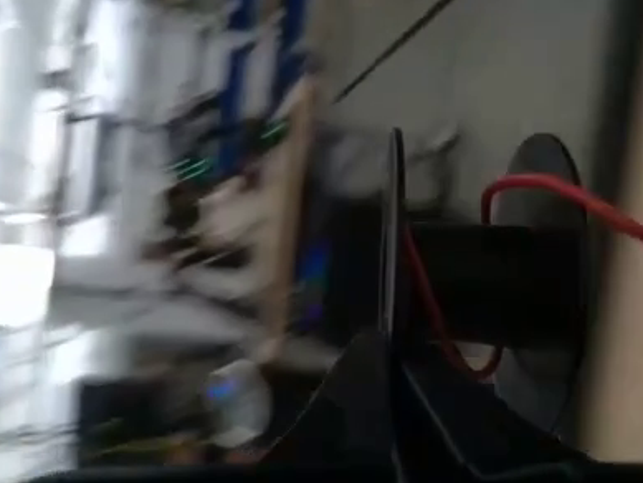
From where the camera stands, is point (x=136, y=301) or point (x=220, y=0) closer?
Point (x=136, y=301)
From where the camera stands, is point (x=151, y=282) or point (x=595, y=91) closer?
Point (x=595, y=91)
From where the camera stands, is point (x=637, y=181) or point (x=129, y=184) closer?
Point (x=637, y=181)
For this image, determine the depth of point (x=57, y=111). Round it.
About 4.5 metres
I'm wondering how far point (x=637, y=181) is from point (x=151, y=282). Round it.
About 4.2 metres
